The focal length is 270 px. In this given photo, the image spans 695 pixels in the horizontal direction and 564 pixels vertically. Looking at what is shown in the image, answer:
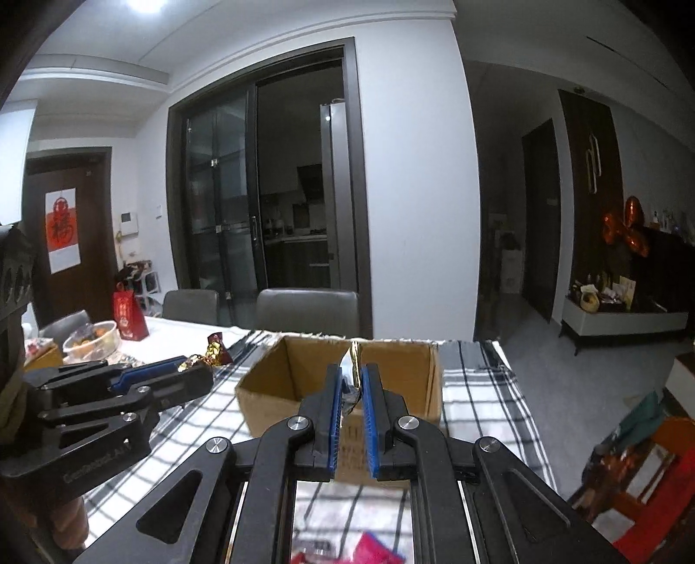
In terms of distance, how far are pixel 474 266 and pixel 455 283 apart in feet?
0.452

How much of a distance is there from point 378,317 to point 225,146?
156.8cm

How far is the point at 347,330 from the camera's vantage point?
0.771 metres

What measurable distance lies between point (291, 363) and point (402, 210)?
1105mm

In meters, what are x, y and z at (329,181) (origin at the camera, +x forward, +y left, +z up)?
(1.585, 0.138, 0.743)

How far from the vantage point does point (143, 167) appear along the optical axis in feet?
5.167

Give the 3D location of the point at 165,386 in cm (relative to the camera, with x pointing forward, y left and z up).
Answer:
(10.9, 9.7, -4.6)

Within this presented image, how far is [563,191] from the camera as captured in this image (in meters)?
1.739

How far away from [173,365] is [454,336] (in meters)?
1.499

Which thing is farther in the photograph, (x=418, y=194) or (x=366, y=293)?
(x=366, y=293)

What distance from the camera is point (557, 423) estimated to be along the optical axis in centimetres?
104.9

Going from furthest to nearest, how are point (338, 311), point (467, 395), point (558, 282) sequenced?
point (558, 282) → point (338, 311) → point (467, 395)

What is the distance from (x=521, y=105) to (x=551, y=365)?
274.3 cm

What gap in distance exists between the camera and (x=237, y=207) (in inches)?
64.45

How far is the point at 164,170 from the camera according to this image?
1548mm

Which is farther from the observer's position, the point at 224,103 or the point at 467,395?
the point at 224,103

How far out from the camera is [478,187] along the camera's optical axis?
1165 mm

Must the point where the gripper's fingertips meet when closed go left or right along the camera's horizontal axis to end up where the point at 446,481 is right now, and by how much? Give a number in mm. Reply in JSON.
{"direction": "right", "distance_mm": 23}

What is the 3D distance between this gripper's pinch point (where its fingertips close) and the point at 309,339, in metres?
0.276

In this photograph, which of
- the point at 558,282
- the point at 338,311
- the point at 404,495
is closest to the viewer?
the point at 404,495

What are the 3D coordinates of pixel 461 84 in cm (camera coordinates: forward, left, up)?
(98.7, -57.8, 113.3)

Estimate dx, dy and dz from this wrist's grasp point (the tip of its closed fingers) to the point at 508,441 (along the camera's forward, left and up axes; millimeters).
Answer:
(193, -243, -186)

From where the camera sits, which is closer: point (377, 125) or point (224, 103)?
point (377, 125)

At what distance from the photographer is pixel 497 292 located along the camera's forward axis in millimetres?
3134

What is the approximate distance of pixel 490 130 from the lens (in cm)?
267.3

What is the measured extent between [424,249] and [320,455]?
4.475 feet

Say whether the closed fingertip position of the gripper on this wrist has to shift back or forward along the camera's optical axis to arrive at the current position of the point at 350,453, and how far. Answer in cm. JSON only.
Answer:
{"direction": "forward", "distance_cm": 13.6}
